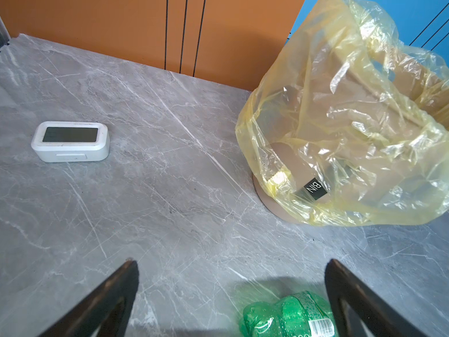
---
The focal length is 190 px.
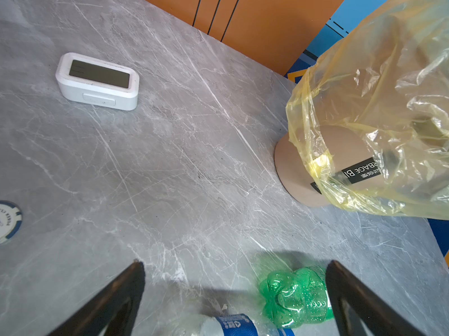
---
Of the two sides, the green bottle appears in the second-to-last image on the right.
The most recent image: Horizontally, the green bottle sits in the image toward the right.
